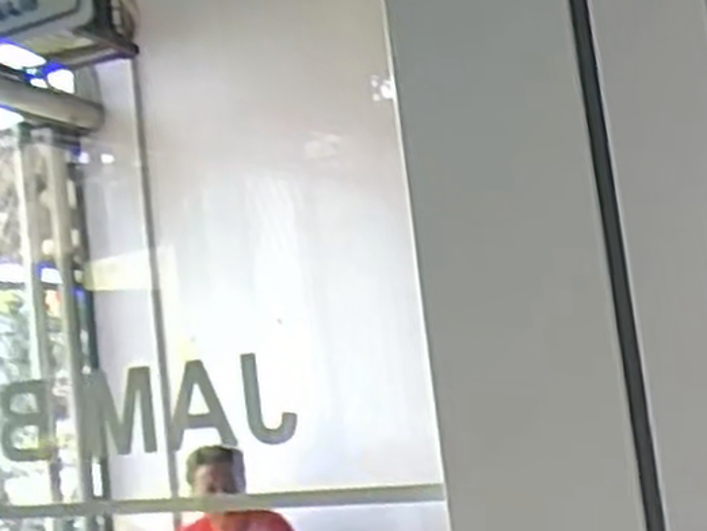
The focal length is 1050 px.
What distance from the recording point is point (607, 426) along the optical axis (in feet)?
1.426

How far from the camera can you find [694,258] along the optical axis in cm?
42.4

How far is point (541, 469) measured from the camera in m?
0.444

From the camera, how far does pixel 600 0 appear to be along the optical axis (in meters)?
0.443

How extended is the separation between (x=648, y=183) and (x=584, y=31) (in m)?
0.069

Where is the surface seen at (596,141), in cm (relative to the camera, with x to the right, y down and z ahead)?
(10.0, -5.1, 44.1)

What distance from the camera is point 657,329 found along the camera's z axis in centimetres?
43.1

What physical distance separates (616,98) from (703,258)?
0.074 meters

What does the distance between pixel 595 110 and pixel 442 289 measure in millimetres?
99

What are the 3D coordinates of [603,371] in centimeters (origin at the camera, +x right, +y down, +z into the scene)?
(10.1, 4.3, 43.7)

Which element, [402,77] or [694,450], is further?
[402,77]

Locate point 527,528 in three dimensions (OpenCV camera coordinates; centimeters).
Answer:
(7.2, 10.9, 44.8)

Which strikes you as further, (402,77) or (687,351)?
(402,77)

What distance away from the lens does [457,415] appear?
1.502ft

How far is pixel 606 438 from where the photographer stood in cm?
43.5

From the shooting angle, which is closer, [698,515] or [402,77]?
[698,515]

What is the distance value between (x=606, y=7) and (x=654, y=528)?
21.2cm

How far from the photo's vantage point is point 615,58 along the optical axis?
1.442 feet

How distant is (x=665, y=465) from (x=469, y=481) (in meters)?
0.080

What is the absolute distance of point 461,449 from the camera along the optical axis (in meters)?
0.458

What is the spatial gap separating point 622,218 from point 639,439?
0.089 m
